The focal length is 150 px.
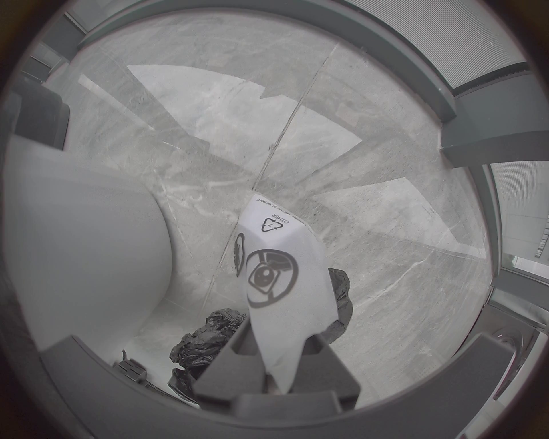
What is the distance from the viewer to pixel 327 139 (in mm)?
163

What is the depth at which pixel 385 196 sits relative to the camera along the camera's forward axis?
0.176 m

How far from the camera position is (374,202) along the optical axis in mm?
176

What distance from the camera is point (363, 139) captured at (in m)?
0.164

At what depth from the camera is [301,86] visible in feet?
0.497

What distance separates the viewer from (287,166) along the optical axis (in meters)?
0.166

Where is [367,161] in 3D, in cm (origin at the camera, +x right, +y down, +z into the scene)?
(12.3, -7.8, 16.8)

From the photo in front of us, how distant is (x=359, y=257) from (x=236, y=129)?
22.9 centimetres

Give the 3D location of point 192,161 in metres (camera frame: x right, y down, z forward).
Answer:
(-0.098, -0.072, 0.158)

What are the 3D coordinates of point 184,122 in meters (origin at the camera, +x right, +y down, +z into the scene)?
(-0.113, -0.125, 0.150)

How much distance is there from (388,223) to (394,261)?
0.065m

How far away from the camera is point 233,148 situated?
16.0cm

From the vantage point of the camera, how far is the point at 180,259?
17.2cm

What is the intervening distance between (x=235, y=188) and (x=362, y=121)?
0.632 ft

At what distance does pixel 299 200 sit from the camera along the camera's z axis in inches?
6.75

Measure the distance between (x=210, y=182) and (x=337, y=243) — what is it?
6.81 inches

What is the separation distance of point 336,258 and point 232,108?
0.230m

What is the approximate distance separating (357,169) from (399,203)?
0.087 meters
